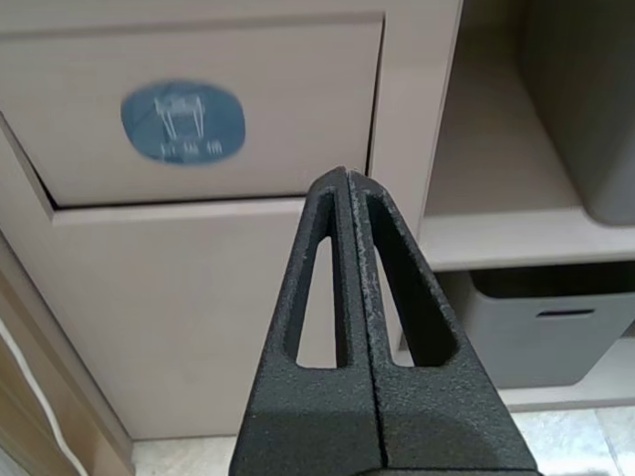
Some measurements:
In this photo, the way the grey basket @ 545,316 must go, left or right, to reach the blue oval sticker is left.
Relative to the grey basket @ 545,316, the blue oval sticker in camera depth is closer.
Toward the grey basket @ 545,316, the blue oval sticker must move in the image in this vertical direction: down.
